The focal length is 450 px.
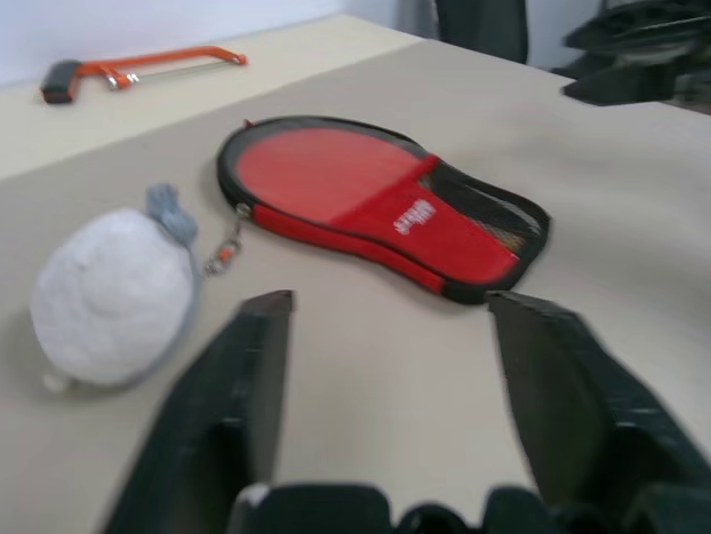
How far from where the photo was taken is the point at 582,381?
0.07m

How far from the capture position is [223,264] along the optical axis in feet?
0.96

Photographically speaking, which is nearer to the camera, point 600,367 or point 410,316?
point 600,367

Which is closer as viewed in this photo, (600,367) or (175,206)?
(600,367)

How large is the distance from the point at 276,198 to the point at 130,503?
0.28m

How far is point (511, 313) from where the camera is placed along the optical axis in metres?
0.10

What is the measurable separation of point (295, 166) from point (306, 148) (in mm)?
35

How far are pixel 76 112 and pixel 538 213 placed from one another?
0.45 metres

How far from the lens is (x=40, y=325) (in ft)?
0.63

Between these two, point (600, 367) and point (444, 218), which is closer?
point (600, 367)

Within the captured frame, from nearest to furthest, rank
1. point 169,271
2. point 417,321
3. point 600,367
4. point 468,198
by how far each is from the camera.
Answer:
point 600,367, point 169,271, point 417,321, point 468,198

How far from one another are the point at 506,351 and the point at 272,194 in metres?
0.26

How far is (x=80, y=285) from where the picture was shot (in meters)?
0.19

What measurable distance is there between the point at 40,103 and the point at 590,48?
1.647 ft

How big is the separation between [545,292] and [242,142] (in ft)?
0.89

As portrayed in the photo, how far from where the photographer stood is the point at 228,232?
31.9cm

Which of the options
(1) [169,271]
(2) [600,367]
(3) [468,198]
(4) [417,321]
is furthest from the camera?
(3) [468,198]

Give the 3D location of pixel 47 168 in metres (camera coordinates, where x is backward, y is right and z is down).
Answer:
(-0.366, -0.252, -0.080)

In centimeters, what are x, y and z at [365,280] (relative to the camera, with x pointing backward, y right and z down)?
(-29.2, 0.6, 0.9)

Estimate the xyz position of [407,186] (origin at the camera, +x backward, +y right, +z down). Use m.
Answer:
(-0.340, 0.039, -0.060)

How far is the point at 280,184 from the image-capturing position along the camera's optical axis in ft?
1.12

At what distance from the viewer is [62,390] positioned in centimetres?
21.7

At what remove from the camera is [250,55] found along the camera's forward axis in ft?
2.03
